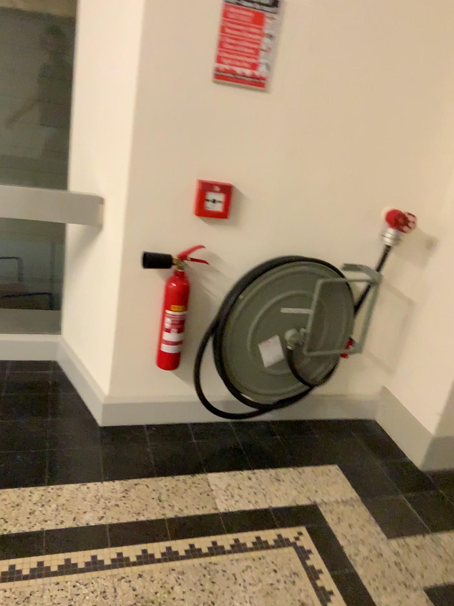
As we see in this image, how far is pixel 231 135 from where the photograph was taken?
190 cm

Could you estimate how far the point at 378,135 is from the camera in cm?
206

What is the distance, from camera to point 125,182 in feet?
6.08

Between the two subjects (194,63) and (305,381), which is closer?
(194,63)

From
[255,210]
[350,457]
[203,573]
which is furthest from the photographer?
[350,457]

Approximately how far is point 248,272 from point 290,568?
3.54 feet

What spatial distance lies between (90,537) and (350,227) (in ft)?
5.16

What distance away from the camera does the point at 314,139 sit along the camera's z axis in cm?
199

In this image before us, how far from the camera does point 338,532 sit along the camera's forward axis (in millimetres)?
1849

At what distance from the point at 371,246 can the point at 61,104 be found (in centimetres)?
151

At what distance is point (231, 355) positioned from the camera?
6.74ft

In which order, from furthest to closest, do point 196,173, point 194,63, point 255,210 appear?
point 255,210
point 196,173
point 194,63

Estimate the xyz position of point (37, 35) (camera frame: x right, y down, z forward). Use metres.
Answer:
(-0.79, -1.11, 2.09)

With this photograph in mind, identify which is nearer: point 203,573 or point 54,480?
point 203,573

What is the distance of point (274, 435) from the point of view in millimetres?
2322

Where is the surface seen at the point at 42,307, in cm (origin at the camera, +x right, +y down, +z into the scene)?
(-101, 4, 274)

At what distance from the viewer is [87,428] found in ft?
7.03

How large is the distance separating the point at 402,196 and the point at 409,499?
129cm

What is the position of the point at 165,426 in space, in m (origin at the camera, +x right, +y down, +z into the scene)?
(-0.28, 0.56, 2.25)

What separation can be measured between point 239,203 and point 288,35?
63cm

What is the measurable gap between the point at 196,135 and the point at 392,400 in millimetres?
1555

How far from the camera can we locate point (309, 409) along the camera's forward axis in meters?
2.52

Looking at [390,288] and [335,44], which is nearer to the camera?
[335,44]
